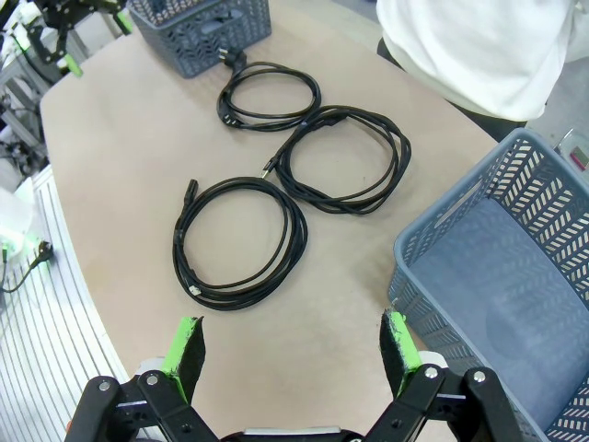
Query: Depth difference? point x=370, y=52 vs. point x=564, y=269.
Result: 206 mm.
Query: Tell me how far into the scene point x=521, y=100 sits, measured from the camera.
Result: 393 mm.
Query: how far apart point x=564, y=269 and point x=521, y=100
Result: 254 mm.
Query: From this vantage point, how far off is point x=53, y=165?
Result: 518 mm.
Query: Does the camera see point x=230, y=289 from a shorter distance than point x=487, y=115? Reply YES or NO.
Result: YES.
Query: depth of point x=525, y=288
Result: 332 mm.
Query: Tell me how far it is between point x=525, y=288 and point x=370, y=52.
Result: 458 mm.
